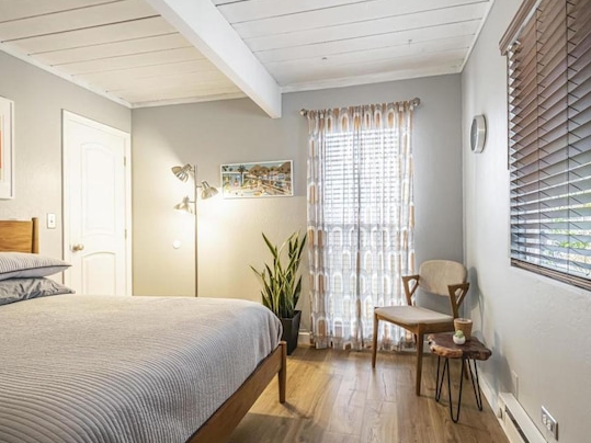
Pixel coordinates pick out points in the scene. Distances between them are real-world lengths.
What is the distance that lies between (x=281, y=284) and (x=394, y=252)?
1042 millimetres

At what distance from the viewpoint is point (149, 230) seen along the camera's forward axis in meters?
3.64

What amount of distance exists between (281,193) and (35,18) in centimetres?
209

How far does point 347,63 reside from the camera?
9.05ft

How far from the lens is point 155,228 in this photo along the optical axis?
11.9 feet

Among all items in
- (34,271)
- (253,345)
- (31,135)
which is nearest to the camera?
(253,345)

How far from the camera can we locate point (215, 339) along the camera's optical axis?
4.74 feet

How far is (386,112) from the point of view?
2921 millimetres

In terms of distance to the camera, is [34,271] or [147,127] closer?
[34,271]

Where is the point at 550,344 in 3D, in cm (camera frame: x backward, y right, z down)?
(-129, 102, 49)

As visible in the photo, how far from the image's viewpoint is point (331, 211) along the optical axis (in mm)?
3075

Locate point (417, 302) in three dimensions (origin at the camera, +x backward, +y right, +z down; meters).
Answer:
(-2.92, 1.08, 0.71)

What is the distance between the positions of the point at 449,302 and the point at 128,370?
8.33 ft

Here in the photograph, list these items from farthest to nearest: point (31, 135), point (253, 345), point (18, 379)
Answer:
point (31, 135), point (253, 345), point (18, 379)

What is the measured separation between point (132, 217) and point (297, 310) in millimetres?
2028

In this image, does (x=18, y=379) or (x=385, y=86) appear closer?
(x=18, y=379)

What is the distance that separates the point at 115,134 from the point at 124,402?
10.5 ft

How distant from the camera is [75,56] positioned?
2.69 meters

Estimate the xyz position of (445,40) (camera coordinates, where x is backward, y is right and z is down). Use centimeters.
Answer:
(-240, 111, -133)

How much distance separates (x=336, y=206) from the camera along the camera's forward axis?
10.0 ft

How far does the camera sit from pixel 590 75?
1.00 m

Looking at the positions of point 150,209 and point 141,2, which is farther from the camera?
point 150,209

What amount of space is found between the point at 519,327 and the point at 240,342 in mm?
1376
